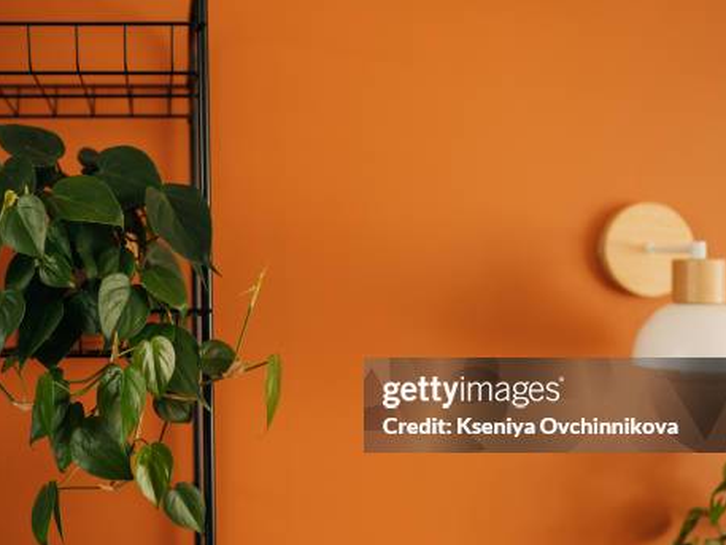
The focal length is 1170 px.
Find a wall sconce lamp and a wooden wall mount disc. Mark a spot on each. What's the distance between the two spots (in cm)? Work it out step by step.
Wall sconce lamp: pixel (680, 275), depth ≈ 135.0 cm
Wooden wall mount disc: pixel (634, 251), depth ≈ 147.2 cm
Gap across the image ≈ 3.6 cm
Depth gap = 147.2 - 135.0 = 12.2 cm
Total distance = sqrt(gap across the image^2 + depth gap^2) = sqrt(3.6^2 + 12.2^2) = 12.7 cm
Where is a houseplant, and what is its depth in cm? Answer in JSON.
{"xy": [100, 296], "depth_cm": 112.5}
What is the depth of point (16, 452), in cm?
146.4
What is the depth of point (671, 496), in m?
1.50
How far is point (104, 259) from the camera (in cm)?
116.3
